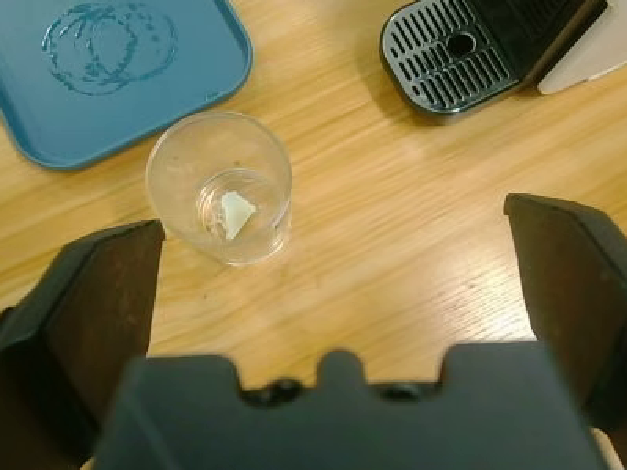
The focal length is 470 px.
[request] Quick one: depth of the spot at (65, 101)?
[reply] 329 millimeters
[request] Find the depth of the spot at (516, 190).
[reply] 325 millimeters
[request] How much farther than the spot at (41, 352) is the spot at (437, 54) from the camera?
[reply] 243 millimeters
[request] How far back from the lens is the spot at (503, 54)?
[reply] 318 millimeters
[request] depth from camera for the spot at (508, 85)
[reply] 315 millimeters
